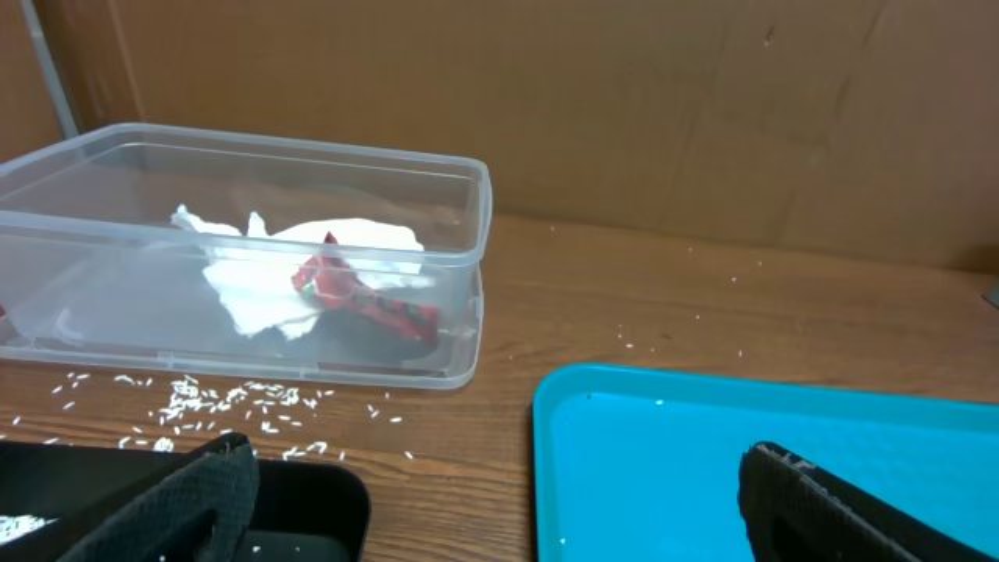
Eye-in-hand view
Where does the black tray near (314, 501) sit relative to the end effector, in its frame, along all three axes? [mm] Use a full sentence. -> Seen from the gripper's frame, the fingertips reach the black tray by moving 89 mm to the left, 127 mm down and 98 mm forward.
